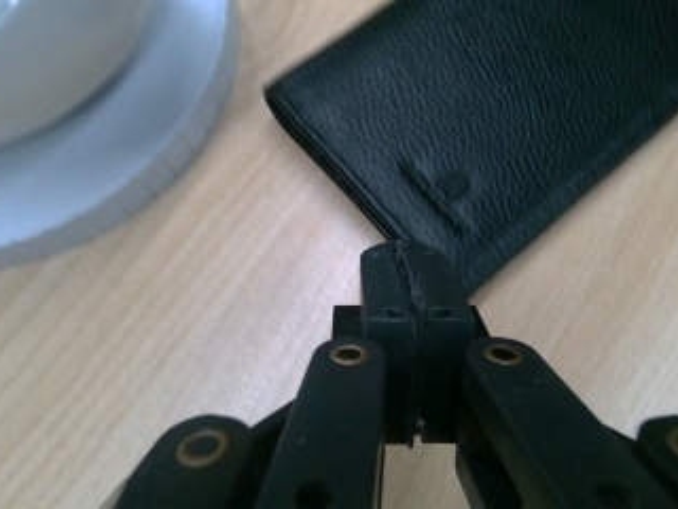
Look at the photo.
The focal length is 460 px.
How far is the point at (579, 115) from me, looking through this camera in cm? 14.6 centimetres
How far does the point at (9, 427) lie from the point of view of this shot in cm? 14.0 centimetres
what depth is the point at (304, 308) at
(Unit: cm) 14.4 centimetres
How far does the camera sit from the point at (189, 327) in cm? 14.5 centimetres
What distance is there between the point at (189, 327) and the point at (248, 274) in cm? 2.4 centimetres
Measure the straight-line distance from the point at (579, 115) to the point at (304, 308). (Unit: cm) 10.8 centimetres
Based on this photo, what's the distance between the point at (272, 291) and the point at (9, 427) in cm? 8.8 centimetres
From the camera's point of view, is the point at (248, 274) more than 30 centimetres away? no
